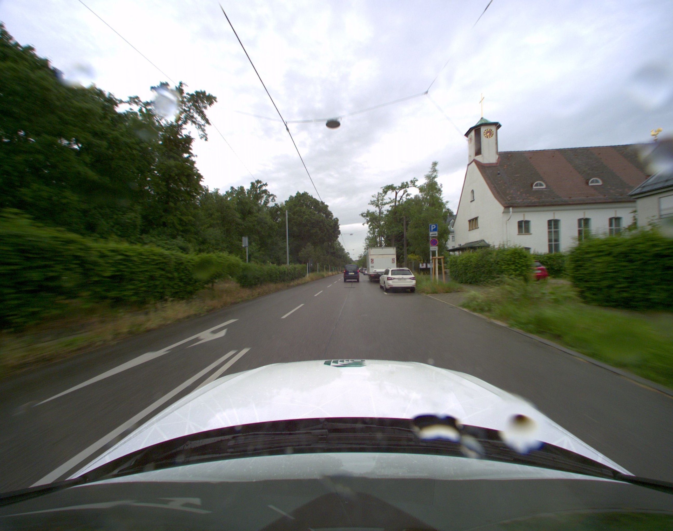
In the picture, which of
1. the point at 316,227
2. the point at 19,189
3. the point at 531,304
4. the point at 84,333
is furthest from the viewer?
the point at 316,227

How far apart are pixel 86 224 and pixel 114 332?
13.0 metres

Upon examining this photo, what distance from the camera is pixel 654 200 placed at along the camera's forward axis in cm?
1559

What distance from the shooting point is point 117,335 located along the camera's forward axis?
6026 mm

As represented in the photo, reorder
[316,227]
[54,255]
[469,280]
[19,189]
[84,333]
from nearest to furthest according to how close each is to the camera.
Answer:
[54,255], [84,333], [19,189], [469,280], [316,227]

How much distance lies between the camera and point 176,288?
8.48m

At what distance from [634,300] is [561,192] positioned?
22529mm

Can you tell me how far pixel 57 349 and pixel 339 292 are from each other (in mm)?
11686

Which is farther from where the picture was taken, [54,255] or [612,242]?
[612,242]

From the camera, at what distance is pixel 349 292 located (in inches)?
608

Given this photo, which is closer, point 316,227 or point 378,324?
point 378,324

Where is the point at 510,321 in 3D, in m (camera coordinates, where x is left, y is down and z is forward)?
(-4.12, 1.39, 6.15)

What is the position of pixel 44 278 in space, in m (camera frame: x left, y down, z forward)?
(5.68, 0.28, 4.81)

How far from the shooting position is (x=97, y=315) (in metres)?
6.08

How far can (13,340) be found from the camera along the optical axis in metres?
4.41

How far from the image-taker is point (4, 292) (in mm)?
4351

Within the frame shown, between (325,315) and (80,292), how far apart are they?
5.97 meters

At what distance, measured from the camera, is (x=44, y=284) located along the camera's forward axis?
485 centimetres

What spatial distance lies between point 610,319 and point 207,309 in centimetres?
1123

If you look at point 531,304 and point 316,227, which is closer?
point 531,304

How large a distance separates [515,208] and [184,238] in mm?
27875

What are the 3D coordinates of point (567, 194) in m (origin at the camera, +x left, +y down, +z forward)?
(-21.36, -6.52, 23.78)

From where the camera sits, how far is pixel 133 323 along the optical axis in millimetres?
6562
